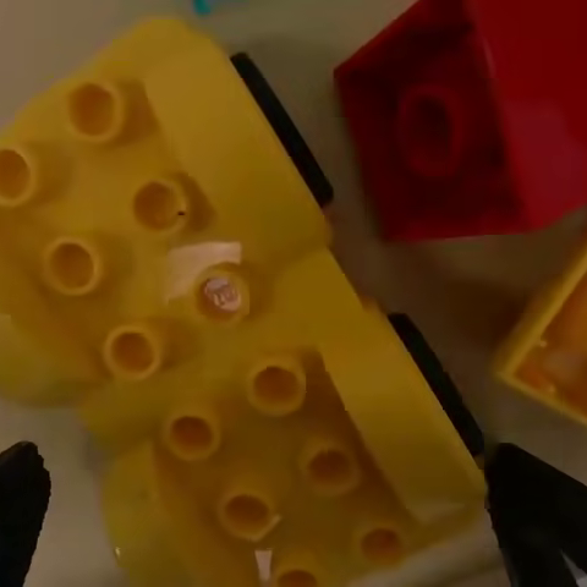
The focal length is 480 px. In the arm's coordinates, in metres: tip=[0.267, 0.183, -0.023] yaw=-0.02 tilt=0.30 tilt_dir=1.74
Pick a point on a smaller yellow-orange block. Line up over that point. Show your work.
Smaller yellow-orange block: at (574, 347)
Where the gripper would land: (262, 471)
Error right in the image ≈ 0.051 m
Error up in the image ≈ 0.029 m
Image right, in the arm's axes = (cos(yaw), sin(yaw)) = (cos(-0.02), sin(-0.02)) = (1.000, -0.020)
Image up, in the arm's axes = (-sin(yaw), cos(yaw)) = (0.020, 1.000)
Move = error right × image right + error up × image up = 0.051 × (1.000, -0.020) + 0.029 × (0.020, 1.000) = (0.052, 0.028) m
Target = tip + move = (0.267, 0.183) + (0.052, 0.028) = (0.319, 0.211) m
Distance to move = √(0.052² + 0.028²) = 0.059 m
Already lined up (within 0.02 m)? 0.059 ≥ 0.02, so no
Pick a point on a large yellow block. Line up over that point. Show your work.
Large yellow block: at (164, 257)
Where the gripper would land: (262, 471)
Error right in the image ≈ -0.013 m
Error up in the image ≈ 0.044 m
Image right, in the arm's axes = (cos(yaw), sin(yaw)) = (cos(-0.02), sin(-0.02)) = (1.000, -0.020)
Image up, in the arm's axes = (-sin(yaw), cos(yaw)) = (0.020, 1.000)
Move = error right × image right + error up × image up = -0.013 × (1.000, -0.020) + 0.044 × (0.020, 1.000) = (-0.012, 0.044) m
Target = tip + move = (0.267, 0.183) + (-0.012, 0.044) = (0.255, 0.227) m
Distance to move = √((-0.012)² + 0.044²) = 0.046 m
Already lined up (within 0.02 m)? 0.046 ≥ 0.02, so no
